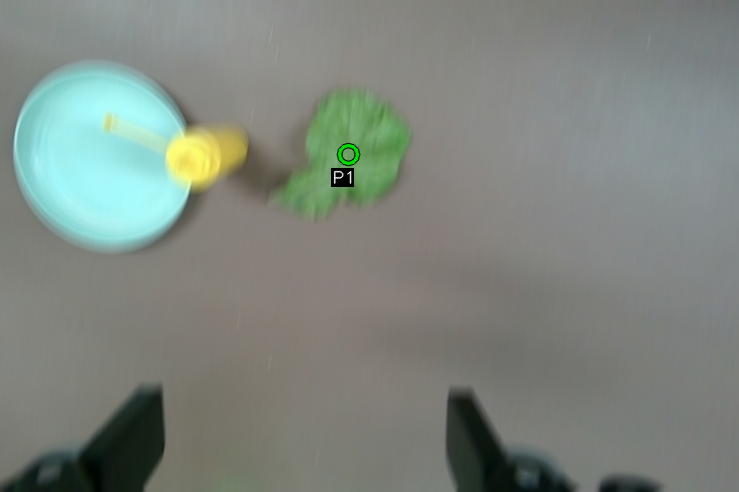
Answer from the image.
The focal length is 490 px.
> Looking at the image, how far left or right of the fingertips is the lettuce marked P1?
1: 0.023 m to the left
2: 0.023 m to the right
2
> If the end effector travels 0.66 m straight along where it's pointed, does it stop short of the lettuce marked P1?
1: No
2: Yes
1
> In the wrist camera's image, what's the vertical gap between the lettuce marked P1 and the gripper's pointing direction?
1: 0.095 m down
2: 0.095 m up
2
